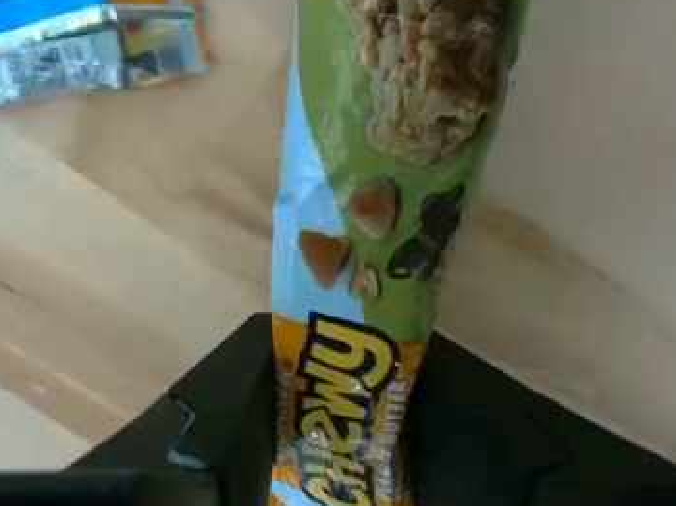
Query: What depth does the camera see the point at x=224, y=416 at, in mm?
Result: 69mm
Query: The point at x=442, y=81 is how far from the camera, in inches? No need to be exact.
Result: 3in
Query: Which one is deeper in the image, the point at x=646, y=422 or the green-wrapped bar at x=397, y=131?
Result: The point at x=646, y=422
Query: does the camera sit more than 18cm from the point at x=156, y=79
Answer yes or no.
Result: No
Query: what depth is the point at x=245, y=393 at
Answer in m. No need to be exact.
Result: 0.08m
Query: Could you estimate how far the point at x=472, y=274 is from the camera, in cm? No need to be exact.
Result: 13cm
